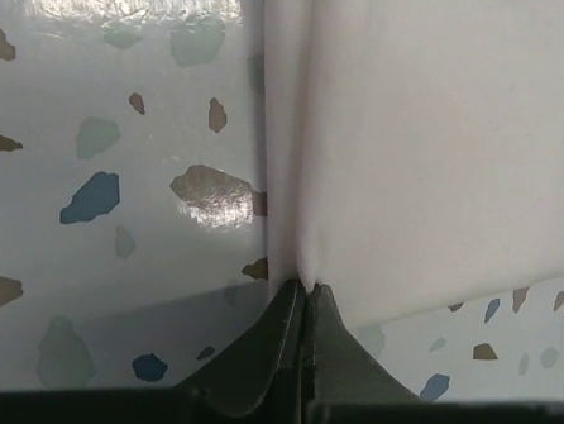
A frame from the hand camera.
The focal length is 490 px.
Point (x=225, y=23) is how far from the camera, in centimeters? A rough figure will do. I'd say 13 cm.
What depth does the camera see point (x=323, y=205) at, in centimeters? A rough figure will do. Looks like 15 cm.
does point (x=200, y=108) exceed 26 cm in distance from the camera No.
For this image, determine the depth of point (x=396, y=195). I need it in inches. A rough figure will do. Close to 6 in.
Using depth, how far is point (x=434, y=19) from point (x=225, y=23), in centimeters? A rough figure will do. Estimated: 7 cm.
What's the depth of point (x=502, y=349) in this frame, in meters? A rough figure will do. Its depth is about 0.21 m.
